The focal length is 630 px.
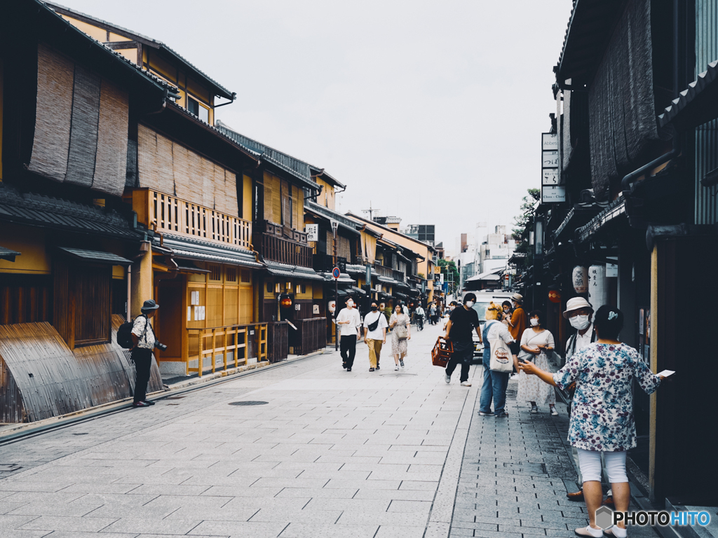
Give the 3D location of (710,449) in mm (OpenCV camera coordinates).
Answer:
(2974, 1527, 5324)

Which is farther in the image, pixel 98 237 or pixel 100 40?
pixel 100 40

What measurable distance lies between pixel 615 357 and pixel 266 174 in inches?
713

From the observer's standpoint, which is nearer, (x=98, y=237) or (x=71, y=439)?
(x=71, y=439)

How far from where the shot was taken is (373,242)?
149 ft

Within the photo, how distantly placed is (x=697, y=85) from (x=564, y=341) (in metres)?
15.6

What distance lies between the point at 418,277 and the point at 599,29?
62002 mm

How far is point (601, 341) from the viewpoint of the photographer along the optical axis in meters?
5.11

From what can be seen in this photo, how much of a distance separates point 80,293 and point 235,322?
805cm

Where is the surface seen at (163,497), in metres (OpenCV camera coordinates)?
(-1.85, 2.17, 5.97)

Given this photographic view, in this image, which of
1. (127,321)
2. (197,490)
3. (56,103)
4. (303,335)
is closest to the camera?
(197,490)

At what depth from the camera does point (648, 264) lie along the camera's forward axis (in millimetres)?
9211

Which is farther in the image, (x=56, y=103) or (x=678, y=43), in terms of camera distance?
(x=56, y=103)

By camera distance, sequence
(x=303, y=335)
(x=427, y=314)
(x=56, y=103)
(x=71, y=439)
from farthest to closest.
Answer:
1. (x=427, y=314)
2. (x=303, y=335)
3. (x=56, y=103)
4. (x=71, y=439)

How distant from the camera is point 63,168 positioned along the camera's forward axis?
10.6 meters

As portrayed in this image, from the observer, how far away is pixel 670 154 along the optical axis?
6.85 meters

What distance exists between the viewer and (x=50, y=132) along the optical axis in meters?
10.2

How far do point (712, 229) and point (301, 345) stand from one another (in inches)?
737

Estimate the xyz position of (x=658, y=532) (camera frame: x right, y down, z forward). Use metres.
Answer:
(2.44, 2.15, 5.13)

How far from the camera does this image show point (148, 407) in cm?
1152

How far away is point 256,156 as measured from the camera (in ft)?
64.1

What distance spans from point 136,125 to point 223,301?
239 inches

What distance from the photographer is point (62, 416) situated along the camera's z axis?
10.1 meters
